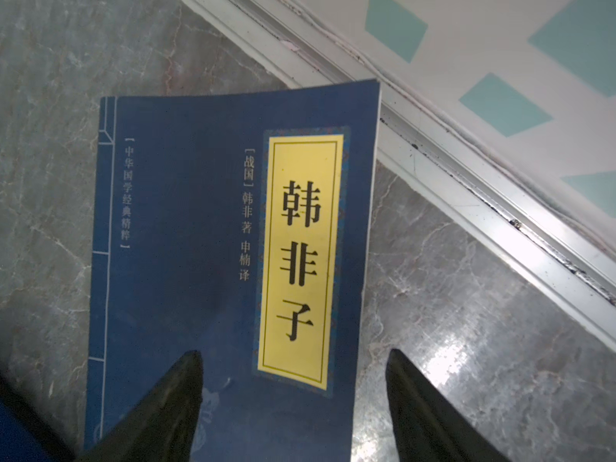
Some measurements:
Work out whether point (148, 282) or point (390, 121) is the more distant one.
point (390, 121)
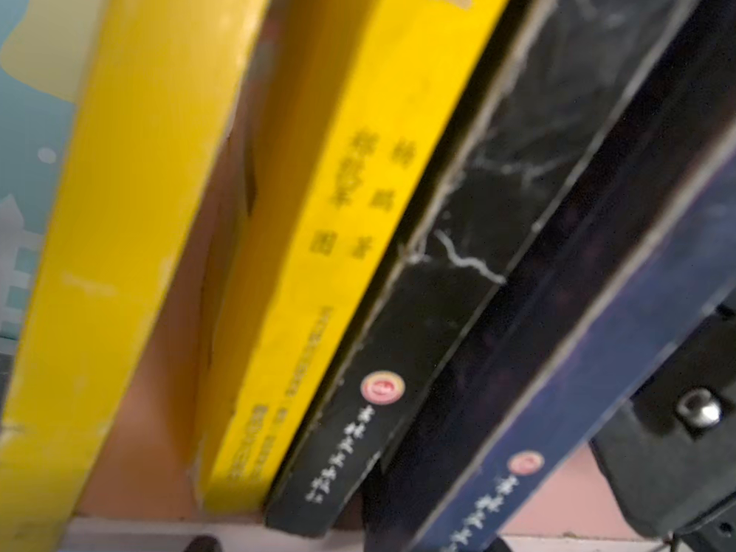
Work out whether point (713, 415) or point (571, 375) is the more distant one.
point (713, 415)
